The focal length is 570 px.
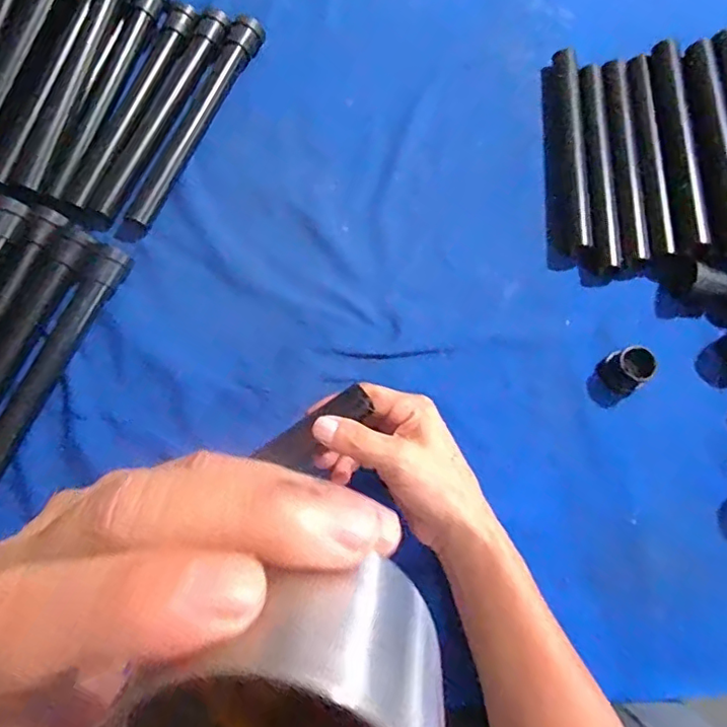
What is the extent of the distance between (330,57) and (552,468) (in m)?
0.453

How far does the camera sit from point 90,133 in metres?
0.523

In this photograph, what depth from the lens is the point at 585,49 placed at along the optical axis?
0.564 m

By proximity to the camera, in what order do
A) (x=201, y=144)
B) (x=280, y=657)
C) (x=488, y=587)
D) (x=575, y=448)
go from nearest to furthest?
1. (x=280, y=657)
2. (x=488, y=587)
3. (x=575, y=448)
4. (x=201, y=144)

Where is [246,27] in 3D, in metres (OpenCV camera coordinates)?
(-0.118, -0.339, 0.555)

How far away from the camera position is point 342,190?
526 millimetres

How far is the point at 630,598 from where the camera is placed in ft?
1.486

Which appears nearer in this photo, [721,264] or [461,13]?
[721,264]

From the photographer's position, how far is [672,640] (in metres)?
0.438

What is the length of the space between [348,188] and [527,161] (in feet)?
0.571

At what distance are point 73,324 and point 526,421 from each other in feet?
1.294

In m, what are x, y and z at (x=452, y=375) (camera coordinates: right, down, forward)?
(0.076, 0.010, 0.493)

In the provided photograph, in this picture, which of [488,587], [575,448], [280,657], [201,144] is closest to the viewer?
[280,657]

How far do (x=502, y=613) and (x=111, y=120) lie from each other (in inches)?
21.12

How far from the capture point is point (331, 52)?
571 millimetres

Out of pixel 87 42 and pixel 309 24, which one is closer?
pixel 87 42

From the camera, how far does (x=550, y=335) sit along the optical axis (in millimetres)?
495

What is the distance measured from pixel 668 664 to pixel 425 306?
1.057ft

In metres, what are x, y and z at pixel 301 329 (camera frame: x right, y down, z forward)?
(-0.055, -0.031, 0.502)

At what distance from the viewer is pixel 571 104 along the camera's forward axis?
0.535m

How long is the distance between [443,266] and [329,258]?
0.103 m

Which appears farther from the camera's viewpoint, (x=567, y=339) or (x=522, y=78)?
(x=522, y=78)

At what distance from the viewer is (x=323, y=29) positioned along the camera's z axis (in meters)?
0.578
